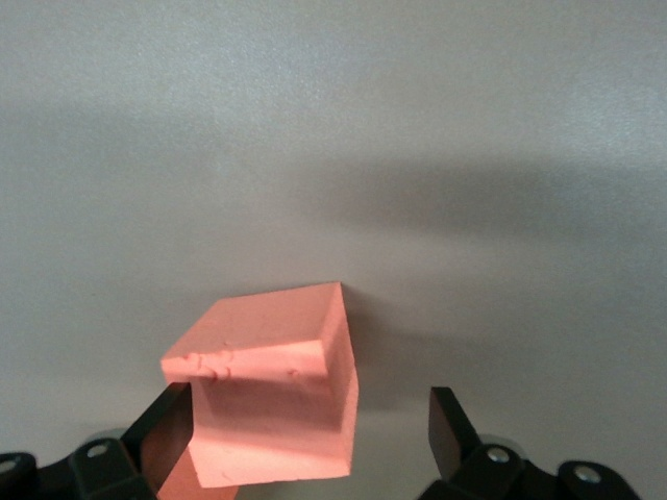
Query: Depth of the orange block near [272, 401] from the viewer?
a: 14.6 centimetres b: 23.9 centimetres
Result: a
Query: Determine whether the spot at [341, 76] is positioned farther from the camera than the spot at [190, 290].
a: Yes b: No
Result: b
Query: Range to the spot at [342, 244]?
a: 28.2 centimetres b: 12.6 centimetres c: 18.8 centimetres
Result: c
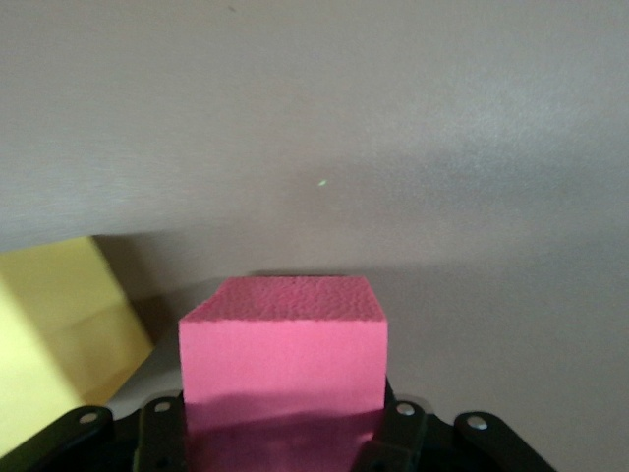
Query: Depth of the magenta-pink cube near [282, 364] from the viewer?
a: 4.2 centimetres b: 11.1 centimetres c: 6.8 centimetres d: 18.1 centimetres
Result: b
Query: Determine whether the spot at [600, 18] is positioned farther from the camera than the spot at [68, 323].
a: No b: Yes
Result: b
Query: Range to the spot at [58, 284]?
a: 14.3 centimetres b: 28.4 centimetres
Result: a
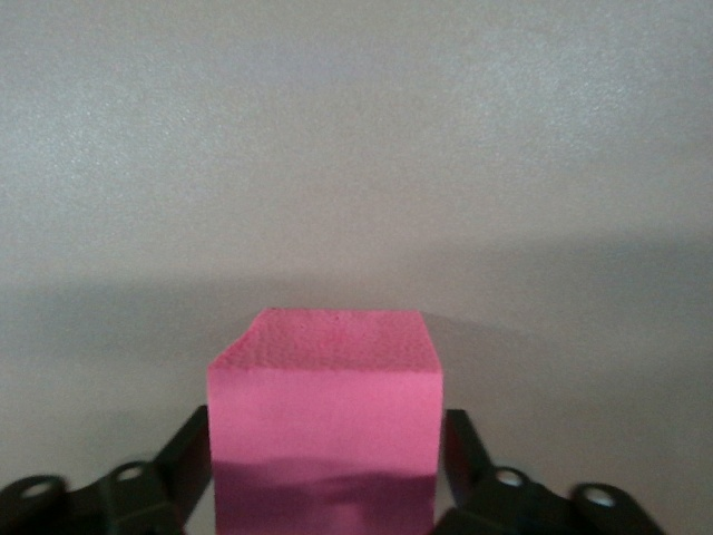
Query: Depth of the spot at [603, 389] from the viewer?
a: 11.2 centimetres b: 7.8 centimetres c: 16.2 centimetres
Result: c
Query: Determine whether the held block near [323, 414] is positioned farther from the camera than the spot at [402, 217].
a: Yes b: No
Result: b
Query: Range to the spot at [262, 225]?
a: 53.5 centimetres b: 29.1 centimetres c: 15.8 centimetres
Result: c
